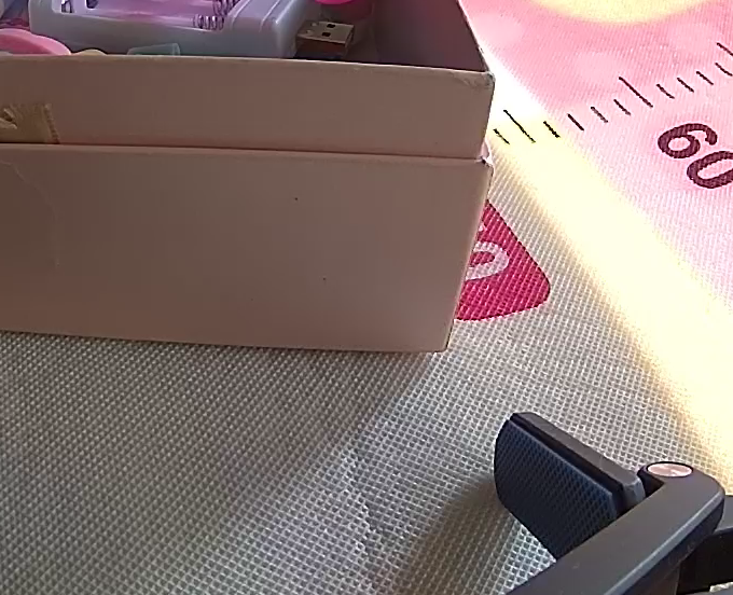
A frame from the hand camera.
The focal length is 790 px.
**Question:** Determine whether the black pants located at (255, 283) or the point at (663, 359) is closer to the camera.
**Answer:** not in this picture

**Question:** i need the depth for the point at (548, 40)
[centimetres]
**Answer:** 30

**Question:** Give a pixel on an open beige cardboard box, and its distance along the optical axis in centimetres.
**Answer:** (49, 245), 15 cm

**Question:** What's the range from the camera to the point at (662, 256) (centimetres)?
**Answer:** 22

